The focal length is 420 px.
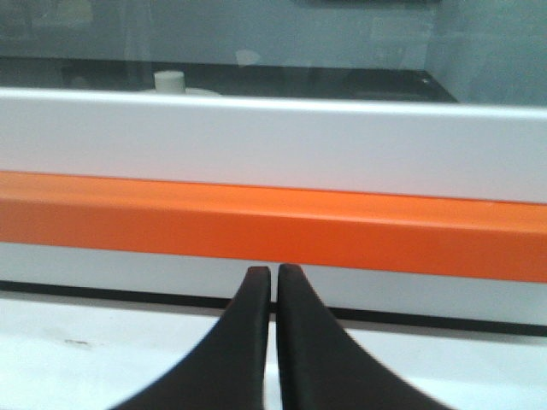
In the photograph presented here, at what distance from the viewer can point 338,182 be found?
18.4 centimetres

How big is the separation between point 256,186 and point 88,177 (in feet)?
0.261

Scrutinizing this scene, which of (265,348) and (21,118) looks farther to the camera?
(21,118)

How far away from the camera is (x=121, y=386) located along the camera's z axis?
0.185 m

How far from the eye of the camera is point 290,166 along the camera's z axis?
18.4cm

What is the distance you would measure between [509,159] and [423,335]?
94mm

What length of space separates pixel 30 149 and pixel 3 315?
0.296ft

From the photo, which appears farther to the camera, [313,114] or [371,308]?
[371,308]

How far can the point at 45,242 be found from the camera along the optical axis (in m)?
0.191

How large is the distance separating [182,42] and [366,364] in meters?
0.936

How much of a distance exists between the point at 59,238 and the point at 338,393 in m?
0.165

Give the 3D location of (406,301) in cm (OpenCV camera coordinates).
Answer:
(6.4, 5.4, 20.5)

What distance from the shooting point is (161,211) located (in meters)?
0.176

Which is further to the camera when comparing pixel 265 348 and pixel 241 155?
pixel 241 155

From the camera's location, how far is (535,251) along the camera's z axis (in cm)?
16.5

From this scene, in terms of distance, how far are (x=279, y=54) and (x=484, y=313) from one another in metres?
0.792

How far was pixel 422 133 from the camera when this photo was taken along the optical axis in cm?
17.0

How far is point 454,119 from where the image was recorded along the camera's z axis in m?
0.166

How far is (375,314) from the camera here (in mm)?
215

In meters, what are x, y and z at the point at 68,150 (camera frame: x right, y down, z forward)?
(-0.093, -0.019, 0.194)

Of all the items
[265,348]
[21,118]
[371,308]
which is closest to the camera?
[265,348]

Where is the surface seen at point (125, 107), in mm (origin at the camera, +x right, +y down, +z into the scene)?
(-62, -36, 179)

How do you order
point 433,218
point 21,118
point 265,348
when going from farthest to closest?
point 21,118 → point 433,218 → point 265,348
